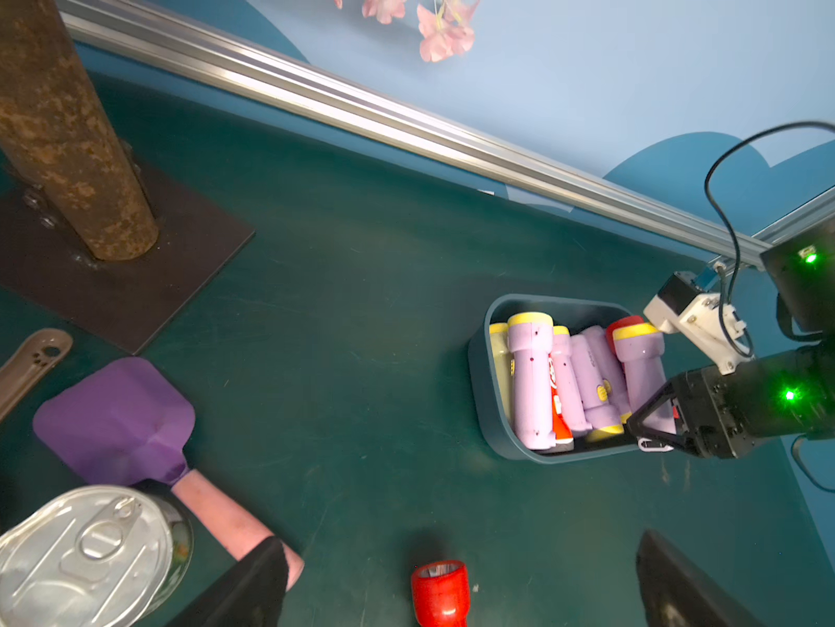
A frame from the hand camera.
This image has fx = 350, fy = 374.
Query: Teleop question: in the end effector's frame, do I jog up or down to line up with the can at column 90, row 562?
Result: down
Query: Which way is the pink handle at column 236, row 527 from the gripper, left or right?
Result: left
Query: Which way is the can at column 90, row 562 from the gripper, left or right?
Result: left
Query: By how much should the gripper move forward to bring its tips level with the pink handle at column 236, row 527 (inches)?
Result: 3.7 in
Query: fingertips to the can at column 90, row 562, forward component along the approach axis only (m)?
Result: 0.050 m
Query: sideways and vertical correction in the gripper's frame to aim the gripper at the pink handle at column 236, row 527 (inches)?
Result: 6.0 in to the left, 5.1 in down
